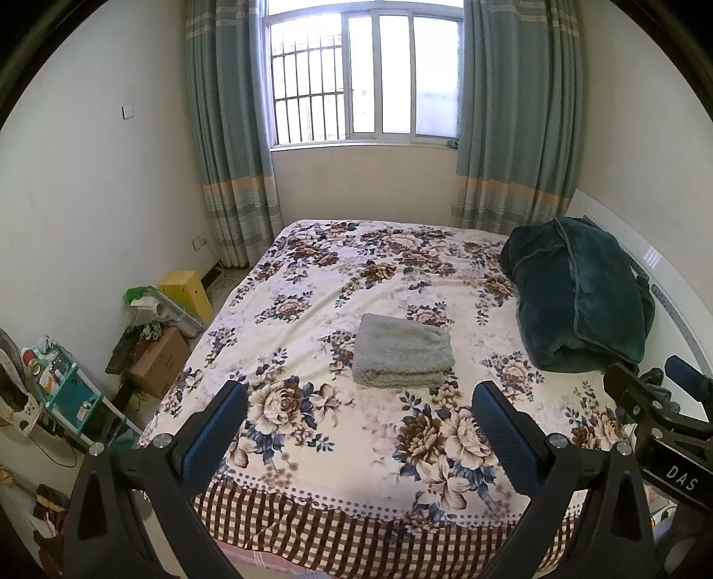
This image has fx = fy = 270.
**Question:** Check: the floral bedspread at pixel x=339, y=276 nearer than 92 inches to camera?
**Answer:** yes

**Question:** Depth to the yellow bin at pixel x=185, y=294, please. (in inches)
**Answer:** 59.8 inches

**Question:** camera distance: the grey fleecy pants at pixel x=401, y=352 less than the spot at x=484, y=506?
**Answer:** no

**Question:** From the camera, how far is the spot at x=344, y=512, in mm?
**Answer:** 503 millimeters

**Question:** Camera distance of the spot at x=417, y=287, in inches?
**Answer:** 45.9 inches

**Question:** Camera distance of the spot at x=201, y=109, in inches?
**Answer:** 53.8 inches

